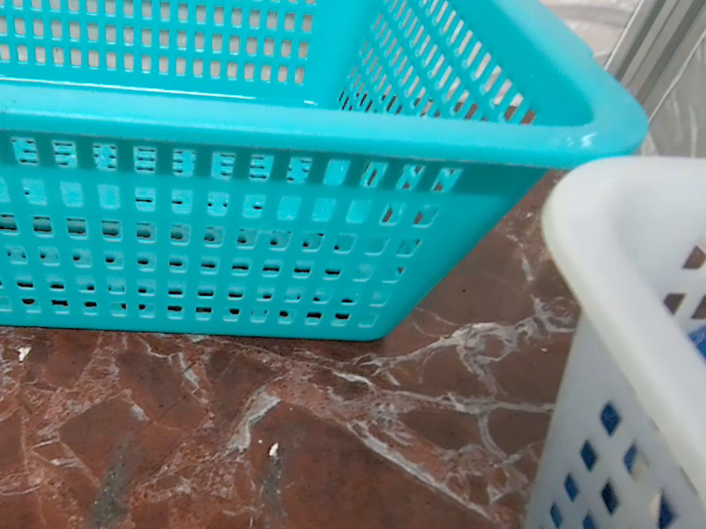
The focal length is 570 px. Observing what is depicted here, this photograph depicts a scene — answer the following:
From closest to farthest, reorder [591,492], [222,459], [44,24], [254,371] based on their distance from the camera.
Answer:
1. [591,492]
2. [222,459]
3. [254,371]
4. [44,24]

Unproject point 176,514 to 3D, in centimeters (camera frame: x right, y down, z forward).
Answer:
(-5.6, 7.4, 16.8)

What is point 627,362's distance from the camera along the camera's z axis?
11.2 cm

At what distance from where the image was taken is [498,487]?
0.21 meters

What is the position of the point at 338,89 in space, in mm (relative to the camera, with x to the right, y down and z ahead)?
(-13, -98, 376)

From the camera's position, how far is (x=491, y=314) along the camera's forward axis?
28.4 centimetres

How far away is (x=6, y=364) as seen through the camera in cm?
19.0

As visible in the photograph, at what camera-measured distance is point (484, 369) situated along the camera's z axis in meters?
0.26

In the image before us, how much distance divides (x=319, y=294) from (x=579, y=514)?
0.344 ft

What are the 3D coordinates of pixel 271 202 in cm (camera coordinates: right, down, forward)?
(-2.6, -1.7, 17.5)

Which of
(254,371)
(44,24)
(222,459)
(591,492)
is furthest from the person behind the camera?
(44,24)

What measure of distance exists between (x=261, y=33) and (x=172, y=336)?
21.1 centimetres

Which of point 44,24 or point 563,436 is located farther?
point 44,24

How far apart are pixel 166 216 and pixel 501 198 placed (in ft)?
0.33

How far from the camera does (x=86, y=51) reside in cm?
34.0

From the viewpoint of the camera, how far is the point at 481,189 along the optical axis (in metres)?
0.18

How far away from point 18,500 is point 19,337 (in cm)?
6.9

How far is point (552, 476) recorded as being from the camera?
16.9 cm

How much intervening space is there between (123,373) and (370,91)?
0.21 metres

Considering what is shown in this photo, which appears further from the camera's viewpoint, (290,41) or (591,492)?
(290,41)

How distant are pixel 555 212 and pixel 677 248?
0.04 m

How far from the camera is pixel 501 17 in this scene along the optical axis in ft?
0.80

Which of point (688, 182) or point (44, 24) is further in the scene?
point (44, 24)
